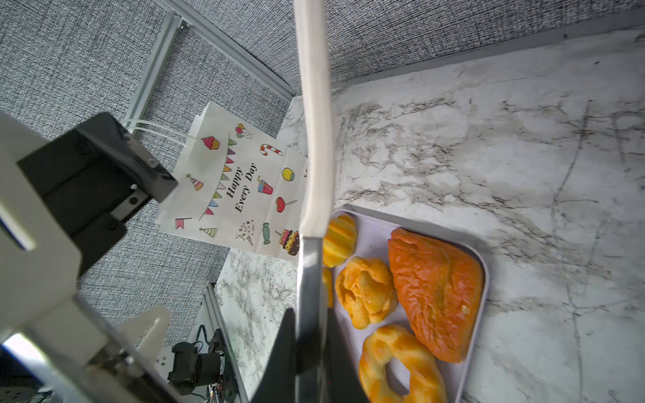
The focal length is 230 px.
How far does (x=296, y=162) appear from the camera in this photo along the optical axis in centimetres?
48.3

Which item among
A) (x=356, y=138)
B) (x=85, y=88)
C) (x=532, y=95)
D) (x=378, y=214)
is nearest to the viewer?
(x=532, y=95)

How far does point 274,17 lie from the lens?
1.729ft

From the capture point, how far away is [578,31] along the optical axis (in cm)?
26.5

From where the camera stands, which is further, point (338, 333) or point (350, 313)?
point (350, 313)

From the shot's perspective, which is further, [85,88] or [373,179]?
[85,88]

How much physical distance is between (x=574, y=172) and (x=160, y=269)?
0.973 meters

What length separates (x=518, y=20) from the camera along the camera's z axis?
0.302 meters

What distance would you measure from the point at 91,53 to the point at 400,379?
0.912 m

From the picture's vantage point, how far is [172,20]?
2.037 feet

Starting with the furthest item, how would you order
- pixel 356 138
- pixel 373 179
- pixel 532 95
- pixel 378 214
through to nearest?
pixel 356 138 → pixel 373 179 → pixel 378 214 → pixel 532 95

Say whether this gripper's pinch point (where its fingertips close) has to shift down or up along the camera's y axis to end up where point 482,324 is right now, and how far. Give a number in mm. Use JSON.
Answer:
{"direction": "down", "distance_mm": 80}

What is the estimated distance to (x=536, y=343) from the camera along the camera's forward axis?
8.12 inches

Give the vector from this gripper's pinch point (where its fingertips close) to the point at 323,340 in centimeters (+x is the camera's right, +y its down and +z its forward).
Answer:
(0.4, -0.5, -2.0)

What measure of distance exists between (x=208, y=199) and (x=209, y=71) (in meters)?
0.531

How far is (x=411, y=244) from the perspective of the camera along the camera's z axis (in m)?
0.287

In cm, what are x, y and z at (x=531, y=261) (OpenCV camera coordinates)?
(21.9, 6.3, 22.5)

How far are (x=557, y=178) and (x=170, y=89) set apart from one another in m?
0.851

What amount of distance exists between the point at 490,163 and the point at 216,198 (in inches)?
15.64

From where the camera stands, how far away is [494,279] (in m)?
0.242

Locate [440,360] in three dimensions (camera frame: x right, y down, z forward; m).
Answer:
(0.137, 0.168, 0.242)

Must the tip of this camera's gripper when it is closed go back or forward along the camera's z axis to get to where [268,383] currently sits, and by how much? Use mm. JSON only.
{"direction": "back", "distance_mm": 35}

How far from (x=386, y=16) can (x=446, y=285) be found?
414 mm

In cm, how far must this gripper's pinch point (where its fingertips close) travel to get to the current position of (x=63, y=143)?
18.8

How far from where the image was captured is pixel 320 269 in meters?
0.074

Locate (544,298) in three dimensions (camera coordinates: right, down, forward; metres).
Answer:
(0.218, 0.092, 0.211)

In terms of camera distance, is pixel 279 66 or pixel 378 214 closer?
pixel 378 214
